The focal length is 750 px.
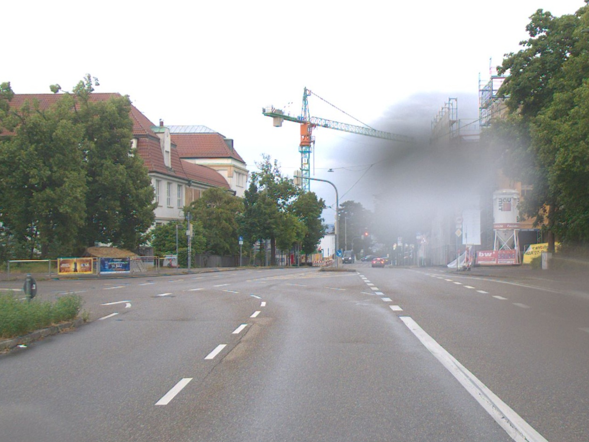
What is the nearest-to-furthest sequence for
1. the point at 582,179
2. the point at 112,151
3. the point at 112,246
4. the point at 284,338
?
the point at 284,338 < the point at 582,179 < the point at 112,151 < the point at 112,246

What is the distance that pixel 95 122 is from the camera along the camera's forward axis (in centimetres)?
5502

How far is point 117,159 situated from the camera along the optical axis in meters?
58.5

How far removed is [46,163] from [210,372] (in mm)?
41187

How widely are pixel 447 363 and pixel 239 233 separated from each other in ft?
214

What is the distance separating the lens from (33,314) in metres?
13.0

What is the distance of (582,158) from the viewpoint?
33.1 meters

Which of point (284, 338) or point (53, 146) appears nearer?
point (284, 338)

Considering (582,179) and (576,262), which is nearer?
(582,179)

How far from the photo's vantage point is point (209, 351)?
11108 mm

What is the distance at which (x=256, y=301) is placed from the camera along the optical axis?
20.9m

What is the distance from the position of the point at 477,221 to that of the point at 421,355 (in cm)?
5836

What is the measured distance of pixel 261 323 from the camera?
15.0 metres

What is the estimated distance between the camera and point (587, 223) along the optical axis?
38.9 m

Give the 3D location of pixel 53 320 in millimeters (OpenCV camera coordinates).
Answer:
(-4418, 1736, 14089)

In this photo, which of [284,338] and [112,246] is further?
[112,246]

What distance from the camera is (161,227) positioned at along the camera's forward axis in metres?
65.7

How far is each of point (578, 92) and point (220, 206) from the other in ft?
170

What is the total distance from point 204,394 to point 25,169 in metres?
41.3

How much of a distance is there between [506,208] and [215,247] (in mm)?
29655

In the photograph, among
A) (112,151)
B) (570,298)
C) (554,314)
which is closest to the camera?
(554,314)

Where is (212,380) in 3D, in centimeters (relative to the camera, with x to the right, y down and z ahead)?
(-94, 174, 866)

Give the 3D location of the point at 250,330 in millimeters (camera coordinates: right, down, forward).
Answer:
(-794, 1905, 13712)
